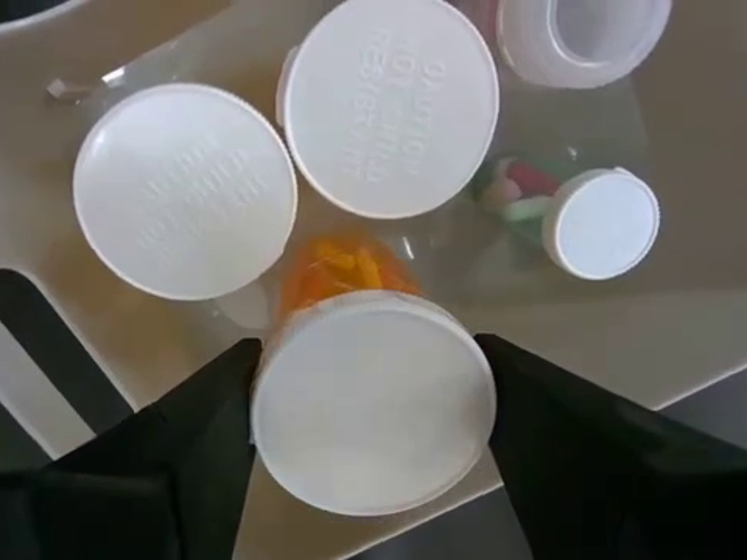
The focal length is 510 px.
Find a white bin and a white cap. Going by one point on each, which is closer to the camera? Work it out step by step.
White bin: at (743, 150), depth ~ 13.3 cm
White cap: at (185, 195), depth ~ 9.2 cm
Depths: 9.2 < 13.3
Closer: white cap
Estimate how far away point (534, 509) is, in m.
0.08
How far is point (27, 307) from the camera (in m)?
0.16
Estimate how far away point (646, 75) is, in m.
0.15
